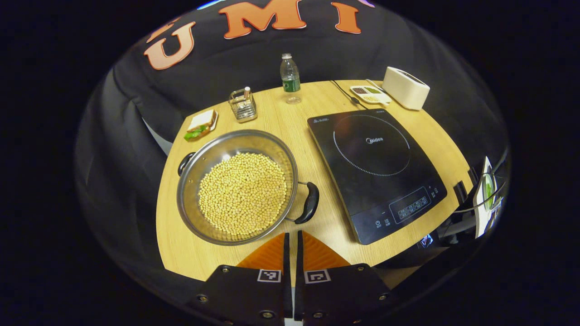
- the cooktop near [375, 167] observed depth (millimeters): 247
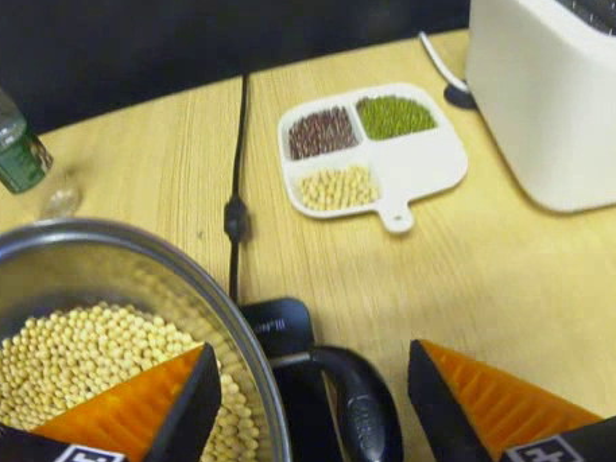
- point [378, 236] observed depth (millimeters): 319
